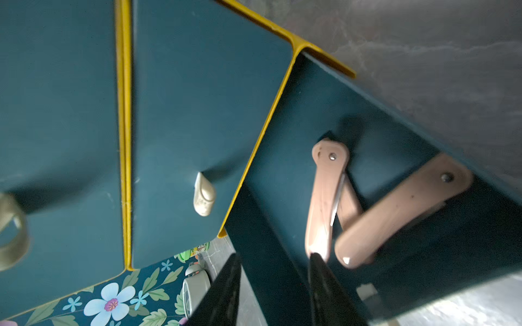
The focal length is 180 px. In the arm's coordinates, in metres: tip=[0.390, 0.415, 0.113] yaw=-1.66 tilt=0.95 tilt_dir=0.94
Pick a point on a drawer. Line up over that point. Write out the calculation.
Drawer: at (58, 111)
Spot straight below the gripper: (347, 225)
Offset right in the image ≈ -0.024 m
Offset up in the image ≈ 0.067 m
Image right, in the arm's axes = (cos(yaw), sin(yaw)) = (cos(-1.66), sin(-1.66)) = (-0.089, -0.996)
Image up, in the arm's axes = (-sin(yaw), cos(yaw)) = (0.996, -0.089)
Move = offset right · image right + offset up · image up = -0.024 · (-0.089, -0.996) + 0.067 · (0.996, -0.089) = (0.069, 0.018) m
Goal = tip + move = (0.390, 0.415) + (0.069, 0.018) = (0.459, 0.433) m
Length of the move = √(0.069² + 0.018²) = 0.071 m
Lined up before moving (within 0.02 m)? 0.071 ≥ 0.02, so no
